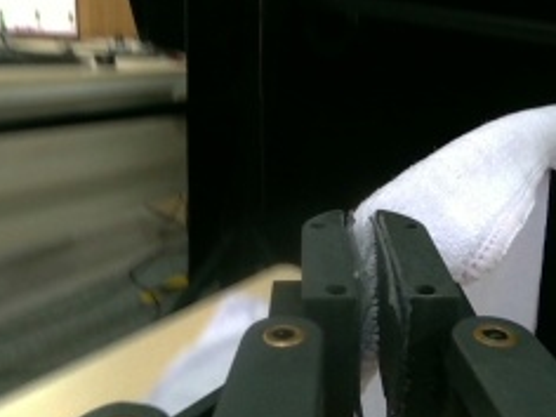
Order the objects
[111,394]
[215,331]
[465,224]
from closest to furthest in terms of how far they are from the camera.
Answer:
[465,224]
[111,394]
[215,331]

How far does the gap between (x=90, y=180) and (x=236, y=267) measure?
23.32 inches

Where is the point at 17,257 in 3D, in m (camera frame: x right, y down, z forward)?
(-0.948, 0.183, 1.924)

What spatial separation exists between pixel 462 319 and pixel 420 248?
0.022 metres

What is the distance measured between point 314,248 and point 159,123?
73.27 inches

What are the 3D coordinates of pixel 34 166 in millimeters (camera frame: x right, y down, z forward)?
(-716, -124, 1558)

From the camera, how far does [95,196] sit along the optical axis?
1761 mm

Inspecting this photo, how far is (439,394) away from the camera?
0.076m

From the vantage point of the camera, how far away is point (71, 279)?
185.4cm

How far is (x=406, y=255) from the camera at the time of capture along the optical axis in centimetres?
9.0

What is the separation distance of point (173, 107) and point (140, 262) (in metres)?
0.621

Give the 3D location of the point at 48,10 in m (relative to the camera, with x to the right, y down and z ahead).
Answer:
(-0.763, -0.660, 1.771)

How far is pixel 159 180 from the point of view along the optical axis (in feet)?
6.449

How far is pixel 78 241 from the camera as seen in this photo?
6.867 feet

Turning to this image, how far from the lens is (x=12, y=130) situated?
4.652 ft

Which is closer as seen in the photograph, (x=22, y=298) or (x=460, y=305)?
(x=460, y=305)

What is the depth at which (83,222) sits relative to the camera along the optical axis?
1.756 metres

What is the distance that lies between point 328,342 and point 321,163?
1.171 meters

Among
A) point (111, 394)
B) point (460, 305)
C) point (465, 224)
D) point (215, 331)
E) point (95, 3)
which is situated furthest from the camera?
point (95, 3)

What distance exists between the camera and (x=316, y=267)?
0.088 m

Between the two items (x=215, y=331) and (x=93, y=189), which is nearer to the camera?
(x=215, y=331)

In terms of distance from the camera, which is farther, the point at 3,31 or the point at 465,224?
the point at 3,31

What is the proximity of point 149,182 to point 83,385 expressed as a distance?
146.8 centimetres
